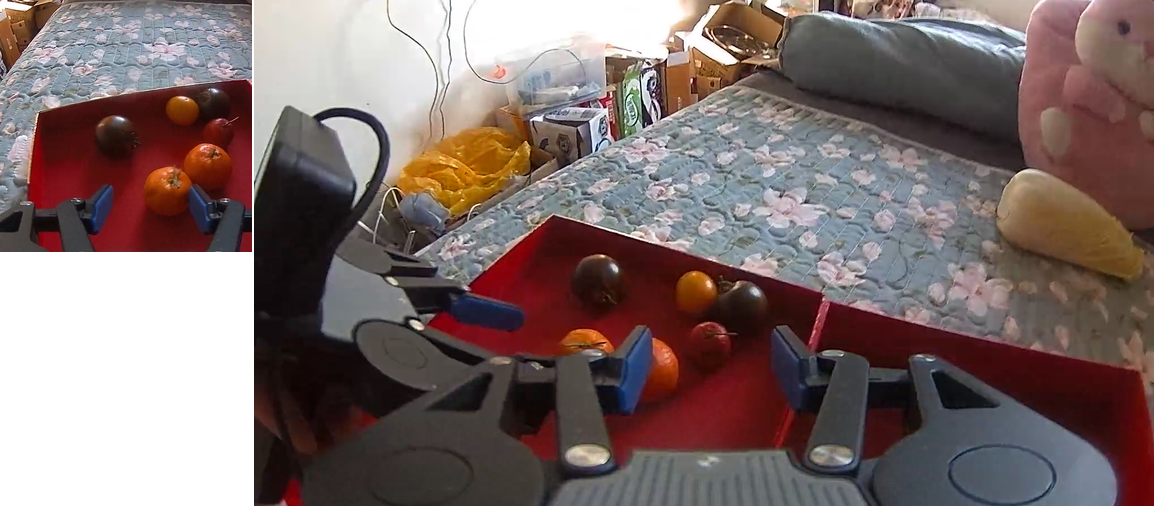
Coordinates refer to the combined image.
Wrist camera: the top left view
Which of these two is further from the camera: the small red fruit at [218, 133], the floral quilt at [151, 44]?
That would be the floral quilt.
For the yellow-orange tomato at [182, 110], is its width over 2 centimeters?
yep
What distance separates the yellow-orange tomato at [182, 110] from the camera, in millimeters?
Approximately 227 millimeters.
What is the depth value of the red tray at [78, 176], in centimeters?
The camera is 19.9 centimeters from the red tray at [78, 176].
